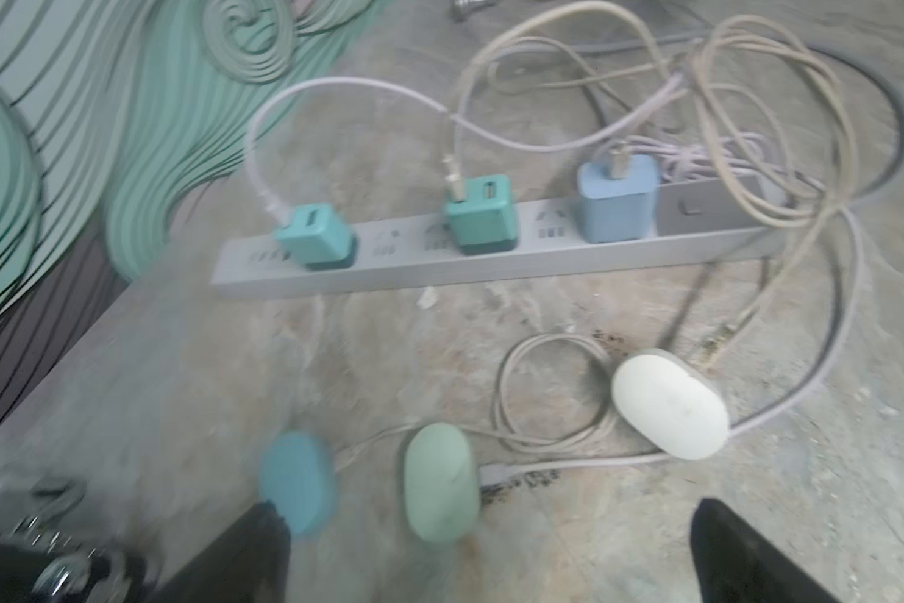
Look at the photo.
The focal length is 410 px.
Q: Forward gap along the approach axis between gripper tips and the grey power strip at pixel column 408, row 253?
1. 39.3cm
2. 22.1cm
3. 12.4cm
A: 2
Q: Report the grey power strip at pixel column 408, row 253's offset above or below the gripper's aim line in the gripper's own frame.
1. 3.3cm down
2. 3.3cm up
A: 1
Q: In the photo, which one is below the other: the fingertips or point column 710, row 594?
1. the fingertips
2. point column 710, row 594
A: 2
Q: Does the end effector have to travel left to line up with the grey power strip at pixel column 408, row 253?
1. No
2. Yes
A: 2
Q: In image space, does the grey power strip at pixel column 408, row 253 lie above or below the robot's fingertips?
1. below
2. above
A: 2
